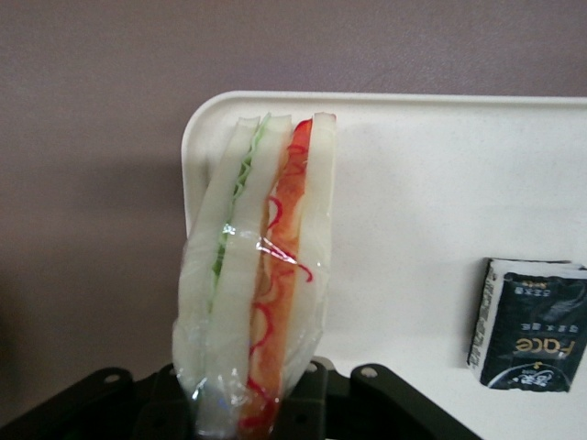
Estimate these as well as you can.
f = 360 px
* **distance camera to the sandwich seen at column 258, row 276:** 126 millimeters
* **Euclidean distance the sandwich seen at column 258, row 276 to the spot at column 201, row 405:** 44 millimeters
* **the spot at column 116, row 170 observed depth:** 217 millimeters
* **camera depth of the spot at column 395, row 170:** 205 millimeters
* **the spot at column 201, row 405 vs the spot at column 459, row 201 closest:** the spot at column 201, row 405
